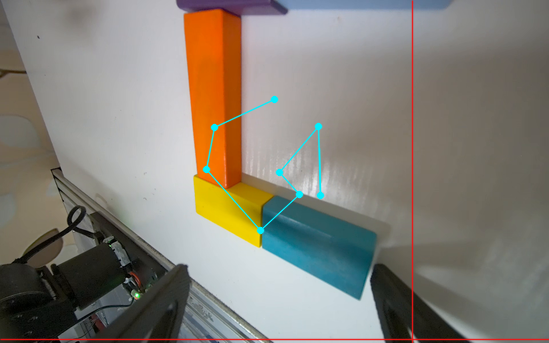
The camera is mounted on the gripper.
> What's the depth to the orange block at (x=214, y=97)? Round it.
11 centimeters
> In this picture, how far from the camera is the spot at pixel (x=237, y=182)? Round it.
13 centimeters
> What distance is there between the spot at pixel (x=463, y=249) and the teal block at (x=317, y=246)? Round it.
6 centimeters
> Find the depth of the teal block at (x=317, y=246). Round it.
10 centimeters
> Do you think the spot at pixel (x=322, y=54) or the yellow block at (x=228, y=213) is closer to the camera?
the spot at pixel (x=322, y=54)
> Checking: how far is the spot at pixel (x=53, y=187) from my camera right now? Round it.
45 centimeters
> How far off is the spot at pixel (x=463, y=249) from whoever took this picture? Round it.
8 centimeters
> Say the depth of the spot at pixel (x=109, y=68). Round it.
18 centimeters
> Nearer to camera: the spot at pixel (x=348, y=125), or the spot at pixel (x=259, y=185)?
the spot at pixel (x=348, y=125)
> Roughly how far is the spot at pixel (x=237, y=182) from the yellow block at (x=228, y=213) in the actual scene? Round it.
2 centimeters
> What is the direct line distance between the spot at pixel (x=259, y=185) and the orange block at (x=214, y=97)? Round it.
6 centimeters
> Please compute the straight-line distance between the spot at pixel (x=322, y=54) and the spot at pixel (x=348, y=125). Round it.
3 centimeters
